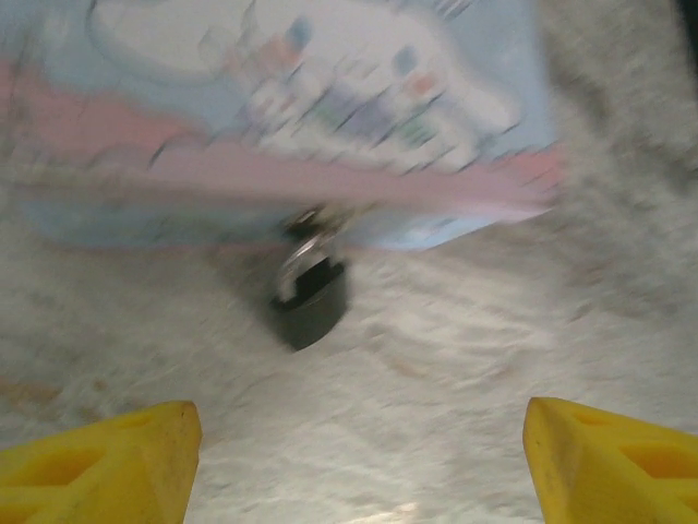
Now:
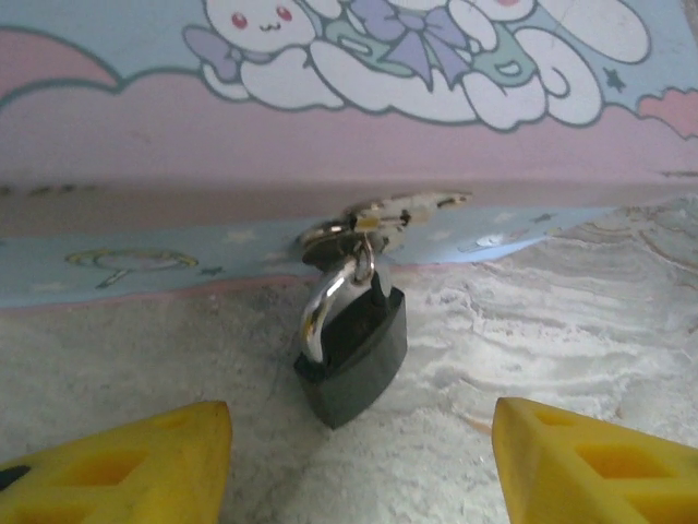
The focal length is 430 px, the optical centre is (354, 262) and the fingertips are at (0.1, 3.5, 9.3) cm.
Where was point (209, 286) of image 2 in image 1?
[223, 244]
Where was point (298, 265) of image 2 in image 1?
[280, 237]
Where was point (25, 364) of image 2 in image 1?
[95, 285]
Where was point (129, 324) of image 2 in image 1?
[165, 265]
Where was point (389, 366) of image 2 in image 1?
[335, 312]
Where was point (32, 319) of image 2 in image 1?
[101, 255]
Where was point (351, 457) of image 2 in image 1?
[306, 373]
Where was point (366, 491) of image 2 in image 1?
[313, 397]
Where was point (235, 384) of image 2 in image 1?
[231, 314]
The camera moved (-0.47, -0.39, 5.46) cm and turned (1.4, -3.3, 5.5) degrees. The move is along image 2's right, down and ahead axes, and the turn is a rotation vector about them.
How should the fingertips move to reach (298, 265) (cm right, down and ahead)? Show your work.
Match in image 1: (280, 237)
Lens distortion: small, but the point shifts too little to triangulate reliably
Estimated depth ≈ 10.7 cm
Right of the camera = (x - centre x) × depth / focal length = (298 - 354) × 10.7 / 430 = -1.4 cm
Down from the camera = (y - centre y) × depth / focal length = (265 - 262) × 10.7 / 430 = 0.1 cm
From the fingertips = (right, down, depth) - fingertips = (-1.4, 0.1, 10.7) - (0.1, 3.5, 9.3) = (-1.5, -3.4, 1.4) cm
Between the fingers? no
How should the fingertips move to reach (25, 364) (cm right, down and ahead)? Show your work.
Match in image 1: (95, 285)
Lens distortion: small
With the camera's turn undone = (95, 285) rotated by (-1.4, 3.3, -5.5) degrees = (131, 317)
Parallax in x = 131 - 25 = 106 px
Pixels from centre = 131 - 354 = -223 px
Depth = (focal length × move right - pixels from centre × move ahead) / parallax = (430 × (-0.47) - (-223) × 5.46) / 106 = (-202.1 - (-1217.58)) / 106 = 1015.48 / 106 = 9.6 cm
Right of the camera = (x - centre x) × depth / focal length = (25 - 354) × 9.6 / 430 = -7.3 cm
Down from the camera = (y - centre y) × depth / focal length = (364 - 262) × 9.6 / 430 = 2.3 cm
From the fingertips = (right, down, depth) - fingertips = (-7.3, 2.3, 9.6) - (0.1, 3.5, 9.3) = (-7.4, -1.2, 0.3) cm
Between the fingers? no
